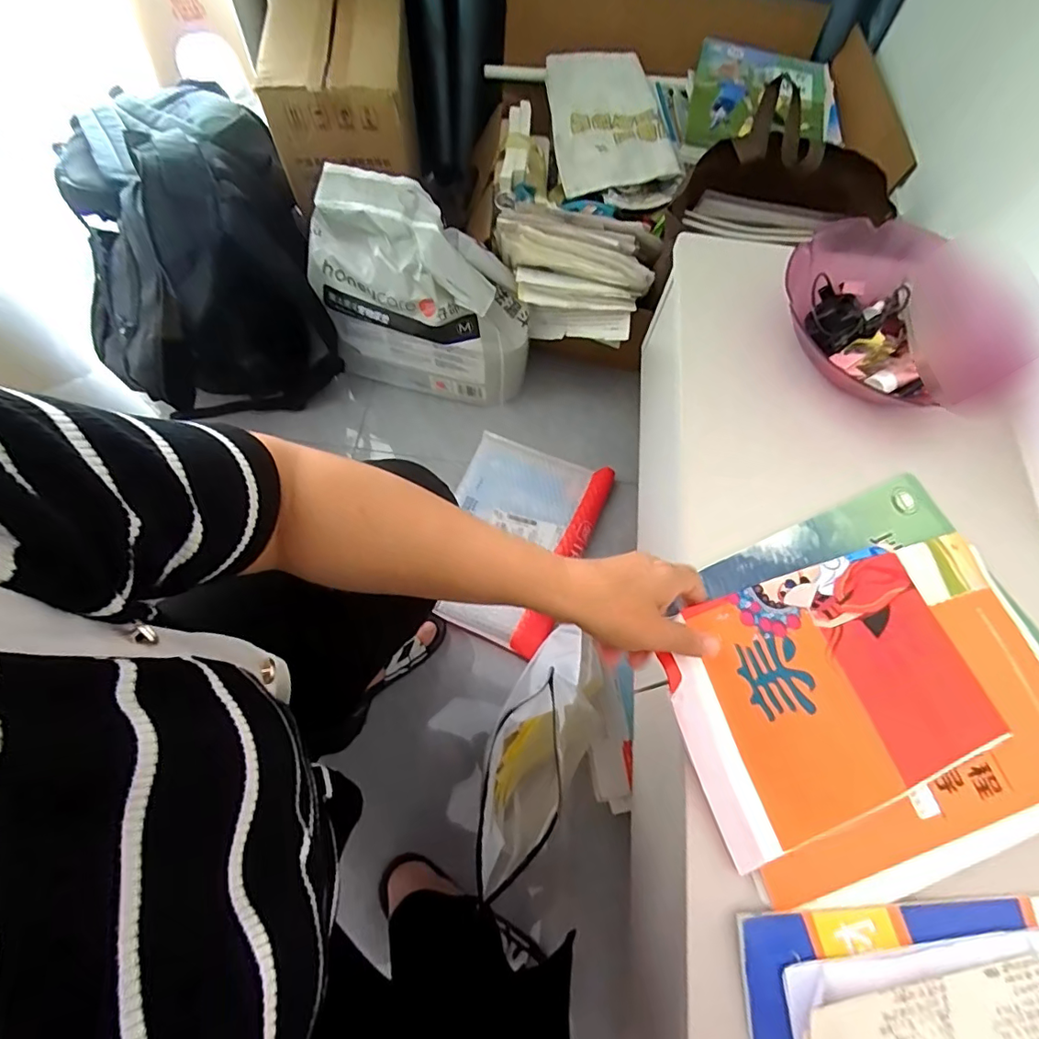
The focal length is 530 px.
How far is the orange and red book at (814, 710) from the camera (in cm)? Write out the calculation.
Opposite edges: (693, 764), (963, 645)
True span ≈ 22.6 cm
Apparent span = √((963 − 693)² + (764 − 645)²) = 295 px
Depth = focal length × true span / apparent span = 530 × 22.6 / 295 = 40.6 cm
